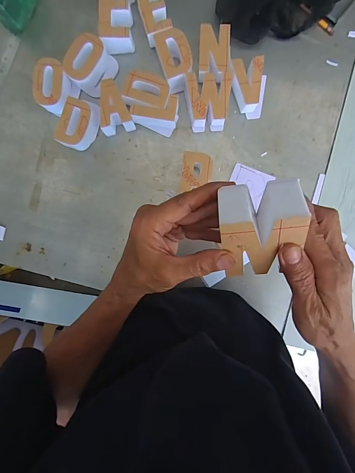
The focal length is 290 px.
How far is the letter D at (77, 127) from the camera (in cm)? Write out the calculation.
Edge pixels: (88, 101), (71, 148)
True size: about 9.4 cm
Apparent size = sqrt((88 - 71)^2 + (148 - 101)^2) = 50 px
Depth = focal length * true size / apparent size = 290 * 9.4 / 50 = 54.5 cm
